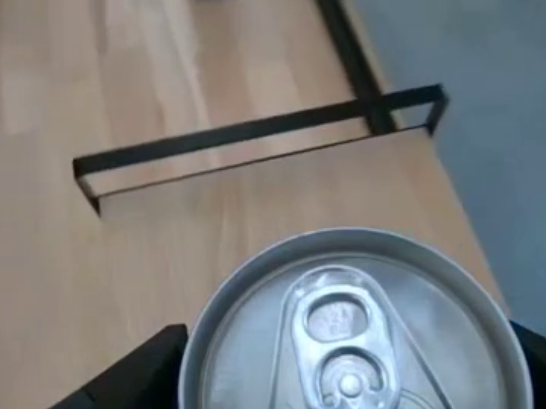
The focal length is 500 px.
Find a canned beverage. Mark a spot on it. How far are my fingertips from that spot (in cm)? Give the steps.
Where the fingertips would meet: pixel (339, 359), depth ≈ 10.9 cm
Canned beverage: pixel (355, 397), depth ≈ 7.8 cm
Forward = object depth - fingertip depth = 7.8 - 10.9 = -3.1 cm
Right of the fingertips ≈ -0.1 cm
Down from the fingertips ≈ 0.1 cm
Distance = sqrt(forward^2 + right^2 + down^2) = sqrt((-3.1)^2 + (-0.1)^2 + 0.1^2) = 3.1 cm
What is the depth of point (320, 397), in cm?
7.8
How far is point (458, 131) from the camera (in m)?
1.506
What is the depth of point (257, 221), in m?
0.274
